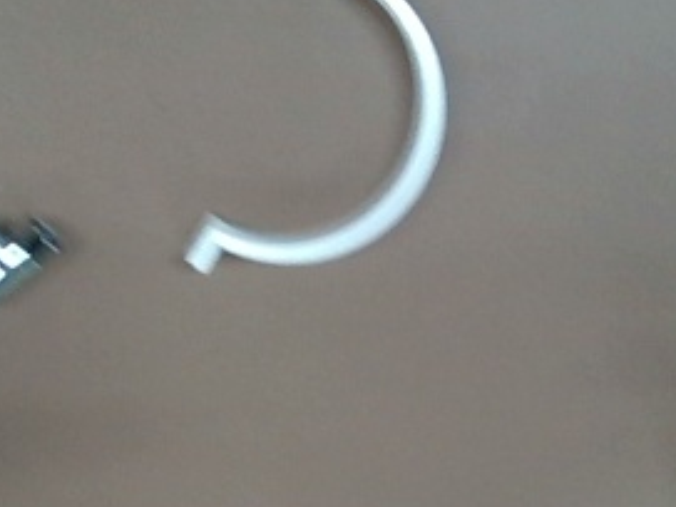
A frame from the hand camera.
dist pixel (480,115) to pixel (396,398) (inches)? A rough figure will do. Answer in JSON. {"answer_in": 7}
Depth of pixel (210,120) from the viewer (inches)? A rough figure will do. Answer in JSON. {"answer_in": 21}
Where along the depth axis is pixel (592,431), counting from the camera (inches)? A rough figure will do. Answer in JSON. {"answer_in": 23}
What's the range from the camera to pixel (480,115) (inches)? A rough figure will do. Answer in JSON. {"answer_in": 21}
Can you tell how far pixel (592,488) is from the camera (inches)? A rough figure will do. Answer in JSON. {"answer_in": 24}
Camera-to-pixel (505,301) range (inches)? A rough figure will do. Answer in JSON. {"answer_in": 22}
